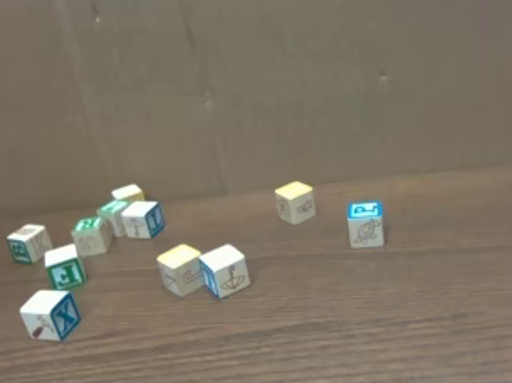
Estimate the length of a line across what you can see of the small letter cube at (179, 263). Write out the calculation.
Real span ≈ 3.9 cm
Edges: (172, 249), (192, 290)
Span in the image = sqrt((192 - 172)^2 + (290 - 249)^2) = 46 px
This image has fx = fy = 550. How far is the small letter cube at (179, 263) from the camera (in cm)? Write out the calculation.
Depth = focal length * real span / span in the image = 550 * 3.9 / 46 = 46.6 cm
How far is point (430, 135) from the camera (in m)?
0.59
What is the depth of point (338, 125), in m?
0.60
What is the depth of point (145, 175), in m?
0.67
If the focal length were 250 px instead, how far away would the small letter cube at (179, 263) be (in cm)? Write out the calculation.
Depth = focal length * real span / span in the image = 250 * 3.9 / 46 = 21.2 cm
